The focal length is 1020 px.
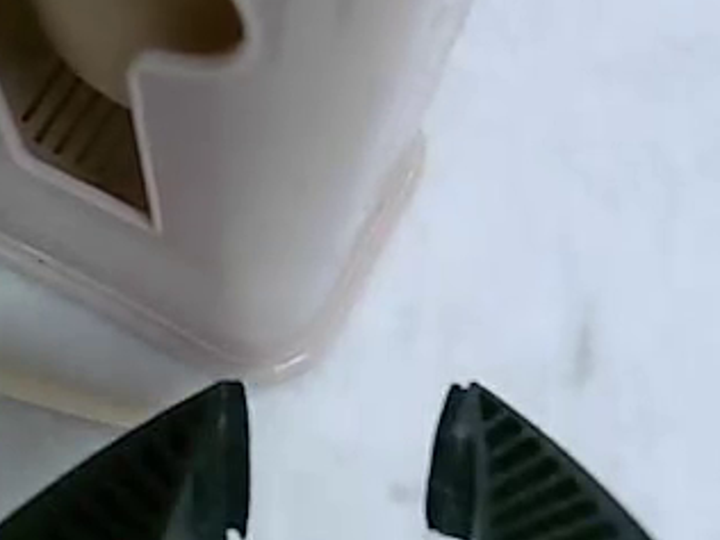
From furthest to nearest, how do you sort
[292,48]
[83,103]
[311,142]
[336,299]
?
1. [336,299]
2. [83,103]
3. [311,142]
4. [292,48]

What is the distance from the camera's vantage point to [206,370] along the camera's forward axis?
0.20 metres

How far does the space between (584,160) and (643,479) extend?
7.2 cm

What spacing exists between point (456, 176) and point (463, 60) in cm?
3.1

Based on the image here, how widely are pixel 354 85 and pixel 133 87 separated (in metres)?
0.02

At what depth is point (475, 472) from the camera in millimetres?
120

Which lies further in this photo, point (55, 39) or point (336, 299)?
point (336, 299)

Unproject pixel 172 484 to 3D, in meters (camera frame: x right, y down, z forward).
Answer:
(-0.021, 0.024, 0.114)

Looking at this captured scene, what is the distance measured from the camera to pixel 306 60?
0.319 ft

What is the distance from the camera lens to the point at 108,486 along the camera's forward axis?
112 mm

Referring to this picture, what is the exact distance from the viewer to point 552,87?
0.24 meters

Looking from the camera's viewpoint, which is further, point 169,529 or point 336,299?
point 336,299

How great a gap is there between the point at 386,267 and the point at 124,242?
0.228ft

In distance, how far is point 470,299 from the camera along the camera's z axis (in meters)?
0.22

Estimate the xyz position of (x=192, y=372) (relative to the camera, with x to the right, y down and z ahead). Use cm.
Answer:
(-3.4, 2.1, 20.5)

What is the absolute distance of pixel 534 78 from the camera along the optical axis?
0.792ft

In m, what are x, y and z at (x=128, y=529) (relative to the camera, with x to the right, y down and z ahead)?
(-0.024, 0.027, 0.105)

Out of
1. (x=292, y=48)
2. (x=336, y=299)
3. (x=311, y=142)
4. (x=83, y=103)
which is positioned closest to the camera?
(x=292, y=48)

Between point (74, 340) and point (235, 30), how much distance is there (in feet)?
0.40

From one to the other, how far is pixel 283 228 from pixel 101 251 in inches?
1.98

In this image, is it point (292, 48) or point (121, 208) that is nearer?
point (292, 48)

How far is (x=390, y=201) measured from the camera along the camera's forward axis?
221 millimetres

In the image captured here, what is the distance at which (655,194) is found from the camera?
23.3 cm
